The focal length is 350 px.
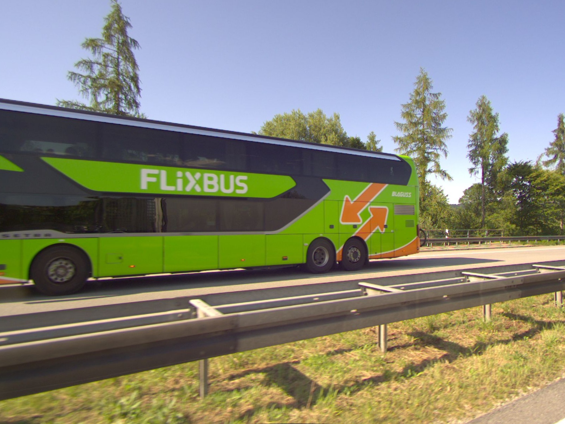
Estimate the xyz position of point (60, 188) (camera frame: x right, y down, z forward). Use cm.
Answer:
(-469, -47, 754)

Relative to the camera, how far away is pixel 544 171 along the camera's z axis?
106 ft

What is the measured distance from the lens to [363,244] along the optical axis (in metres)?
11.7

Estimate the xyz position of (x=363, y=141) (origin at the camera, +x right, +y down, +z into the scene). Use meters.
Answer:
(11.85, -9.87, 50.08)

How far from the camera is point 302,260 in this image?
1054 centimetres

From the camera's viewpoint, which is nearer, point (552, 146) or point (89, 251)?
point (89, 251)

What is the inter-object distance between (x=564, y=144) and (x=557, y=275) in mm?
44556

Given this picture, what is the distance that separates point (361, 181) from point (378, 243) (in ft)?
7.17

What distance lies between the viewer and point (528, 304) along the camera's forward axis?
5373 millimetres

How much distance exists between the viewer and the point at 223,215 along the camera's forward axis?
9294 millimetres

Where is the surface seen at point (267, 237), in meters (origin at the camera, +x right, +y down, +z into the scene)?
(-0.41, 0.71, 9.87)

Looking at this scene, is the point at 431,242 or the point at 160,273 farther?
the point at 431,242

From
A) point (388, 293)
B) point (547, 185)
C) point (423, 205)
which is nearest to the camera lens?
point (388, 293)

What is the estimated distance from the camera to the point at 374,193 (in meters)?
11.9

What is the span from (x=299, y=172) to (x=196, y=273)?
166 inches

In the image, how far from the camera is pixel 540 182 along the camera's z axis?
3171 centimetres

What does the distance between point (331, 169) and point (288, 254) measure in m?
3.04

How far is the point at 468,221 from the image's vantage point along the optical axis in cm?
3044

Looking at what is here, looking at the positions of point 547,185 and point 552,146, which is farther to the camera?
point 552,146

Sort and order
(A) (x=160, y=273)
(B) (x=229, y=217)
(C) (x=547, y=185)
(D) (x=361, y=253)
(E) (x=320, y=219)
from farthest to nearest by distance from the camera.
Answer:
(C) (x=547, y=185), (D) (x=361, y=253), (E) (x=320, y=219), (B) (x=229, y=217), (A) (x=160, y=273)

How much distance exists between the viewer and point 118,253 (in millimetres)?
8043

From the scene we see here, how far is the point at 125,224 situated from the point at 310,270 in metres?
5.30

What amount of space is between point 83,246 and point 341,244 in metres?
7.10
